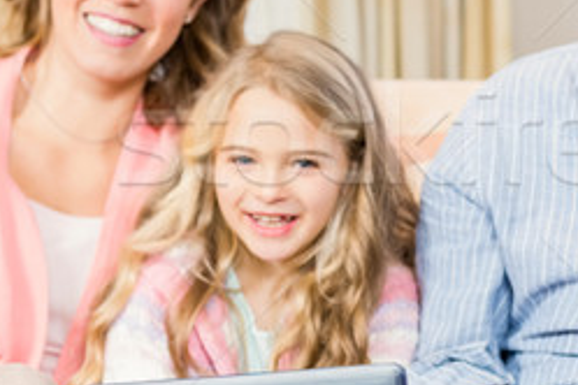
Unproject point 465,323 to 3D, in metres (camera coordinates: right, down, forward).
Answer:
(0.19, 0.14, 1.53)

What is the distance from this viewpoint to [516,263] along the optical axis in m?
1.53

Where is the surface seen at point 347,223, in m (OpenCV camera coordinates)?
(0.07, 0.04, 1.66)

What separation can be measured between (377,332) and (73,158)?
461mm

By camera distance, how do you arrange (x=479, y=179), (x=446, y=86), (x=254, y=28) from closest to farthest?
1. (x=479, y=179)
2. (x=446, y=86)
3. (x=254, y=28)

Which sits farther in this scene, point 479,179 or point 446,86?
point 446,86

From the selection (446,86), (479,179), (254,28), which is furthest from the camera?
(254,28)

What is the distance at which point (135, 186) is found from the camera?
1.75m

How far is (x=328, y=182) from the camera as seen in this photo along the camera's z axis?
165cm

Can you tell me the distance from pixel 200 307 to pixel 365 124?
0.96 ft

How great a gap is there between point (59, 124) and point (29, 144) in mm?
46

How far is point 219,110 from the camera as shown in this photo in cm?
169

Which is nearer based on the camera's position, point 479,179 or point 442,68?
point 479,179

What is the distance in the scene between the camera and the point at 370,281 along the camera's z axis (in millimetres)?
1640

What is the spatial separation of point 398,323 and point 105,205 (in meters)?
0.40

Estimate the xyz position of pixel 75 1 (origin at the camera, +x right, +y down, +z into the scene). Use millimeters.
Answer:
(-260, -235, 1785)

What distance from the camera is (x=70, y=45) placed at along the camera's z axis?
1.80m

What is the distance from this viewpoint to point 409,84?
76.1 inches

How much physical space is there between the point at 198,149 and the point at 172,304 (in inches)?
7.6

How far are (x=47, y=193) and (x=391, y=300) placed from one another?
1.48 ft

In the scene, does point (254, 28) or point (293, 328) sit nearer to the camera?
point (293, 328)

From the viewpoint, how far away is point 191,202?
168 cm

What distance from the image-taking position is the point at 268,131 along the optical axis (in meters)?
1.64
